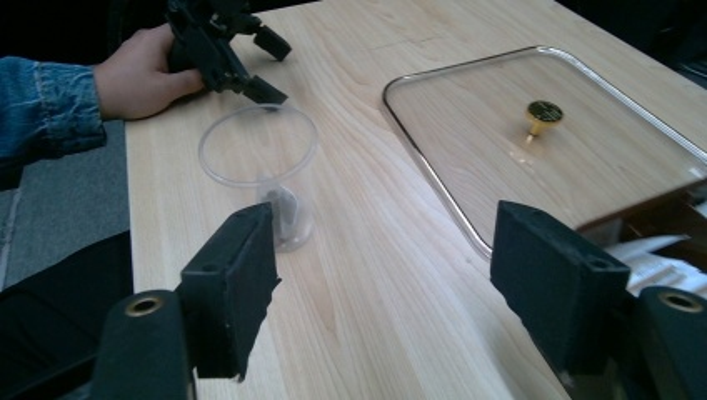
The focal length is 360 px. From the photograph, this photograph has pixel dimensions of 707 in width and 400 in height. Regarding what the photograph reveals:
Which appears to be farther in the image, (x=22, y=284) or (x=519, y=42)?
(x=519, y=42)

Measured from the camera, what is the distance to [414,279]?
0.263 metres

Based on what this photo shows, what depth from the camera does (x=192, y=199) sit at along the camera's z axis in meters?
0.309

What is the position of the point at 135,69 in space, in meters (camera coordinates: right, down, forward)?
(-0.207, -0.125, 0.343)

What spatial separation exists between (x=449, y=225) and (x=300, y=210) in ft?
0.399

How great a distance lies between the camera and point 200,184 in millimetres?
320

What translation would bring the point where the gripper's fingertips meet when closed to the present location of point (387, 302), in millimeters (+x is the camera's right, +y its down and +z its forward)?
(15, 65, 140)

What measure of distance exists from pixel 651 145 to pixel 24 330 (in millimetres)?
627

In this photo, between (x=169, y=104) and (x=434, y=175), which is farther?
(x=169, y=104)

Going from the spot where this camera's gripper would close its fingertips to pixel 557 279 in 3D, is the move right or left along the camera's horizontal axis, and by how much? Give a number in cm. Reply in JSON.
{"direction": "right", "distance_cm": 3.3}

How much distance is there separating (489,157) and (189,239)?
0.889 feet

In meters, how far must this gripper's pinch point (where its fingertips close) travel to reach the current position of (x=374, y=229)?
0.178

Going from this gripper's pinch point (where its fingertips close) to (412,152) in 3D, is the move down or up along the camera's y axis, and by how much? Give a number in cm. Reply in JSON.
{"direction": "up", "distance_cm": 5.1}

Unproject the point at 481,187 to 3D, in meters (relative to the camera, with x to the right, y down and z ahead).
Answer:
(0.112, -0.011, 0.315)

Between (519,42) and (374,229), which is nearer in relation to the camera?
(374,229)

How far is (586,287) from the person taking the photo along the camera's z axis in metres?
0.067

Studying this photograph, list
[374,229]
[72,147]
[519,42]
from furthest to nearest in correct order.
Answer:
[519,42] > [72,147] > [374,229]

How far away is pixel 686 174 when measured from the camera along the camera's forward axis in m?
0.326

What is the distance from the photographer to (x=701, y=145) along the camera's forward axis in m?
0.348

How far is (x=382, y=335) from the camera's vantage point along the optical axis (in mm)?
239

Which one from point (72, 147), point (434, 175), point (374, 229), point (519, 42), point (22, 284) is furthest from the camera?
point (519, 42)

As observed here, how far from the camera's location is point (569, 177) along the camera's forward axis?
323 millimetres

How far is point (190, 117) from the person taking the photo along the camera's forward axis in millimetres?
375

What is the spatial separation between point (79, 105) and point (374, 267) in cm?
30.8

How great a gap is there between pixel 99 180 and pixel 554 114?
1365 mm

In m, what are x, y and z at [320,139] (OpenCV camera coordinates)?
(-0.031, -0.059, 0.355)

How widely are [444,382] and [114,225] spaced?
118.4 cm
